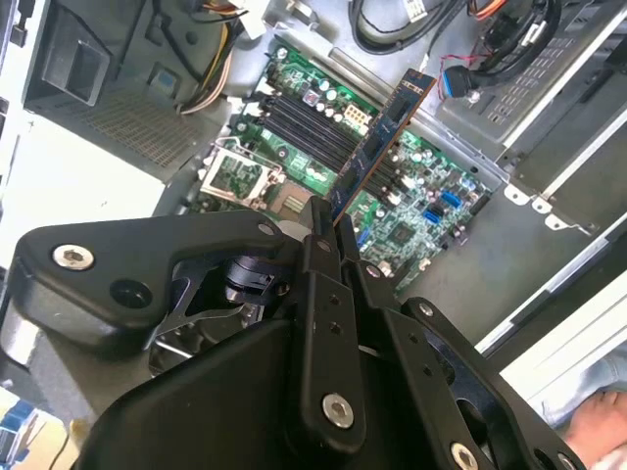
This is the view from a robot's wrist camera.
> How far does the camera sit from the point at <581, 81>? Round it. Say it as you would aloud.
thirty-four centimetres
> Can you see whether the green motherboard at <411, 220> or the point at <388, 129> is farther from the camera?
the green motherboard at <411, 220>
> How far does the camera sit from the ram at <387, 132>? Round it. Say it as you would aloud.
fifteen centimetres
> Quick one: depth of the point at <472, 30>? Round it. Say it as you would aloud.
thirty-two centimetres
